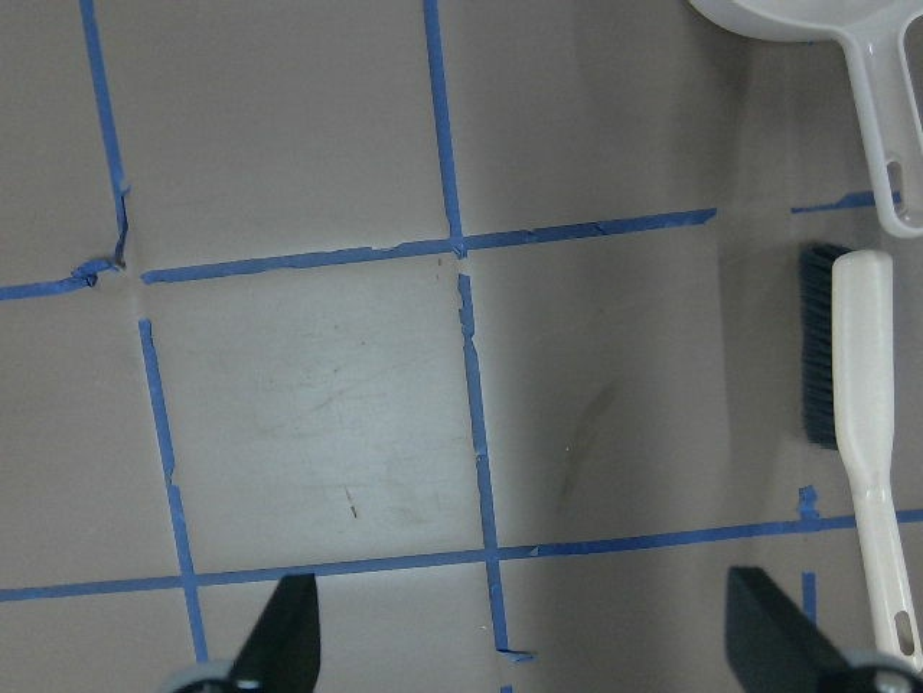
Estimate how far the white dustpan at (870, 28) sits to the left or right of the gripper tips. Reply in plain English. Centering the tool tip on the white dustpan at (870, 28) calls for a sideways translation of 8.9in right.
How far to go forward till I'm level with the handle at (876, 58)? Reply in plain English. The forward offset of the handle at (876, 58) from the gripper's fingertips along the gripper's axis is 10.3in.
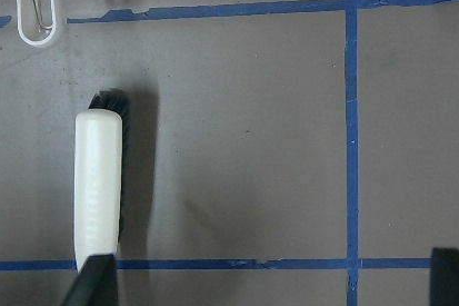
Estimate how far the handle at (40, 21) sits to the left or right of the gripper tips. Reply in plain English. Centering the tool tip on the handle at (40, 21) calls for a sideways translation of 6.1in left.
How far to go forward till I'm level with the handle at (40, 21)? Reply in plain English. The forward offset of the handle at (40, 21) from the gripper's fingertips along the gripper's axis is 9.2in.
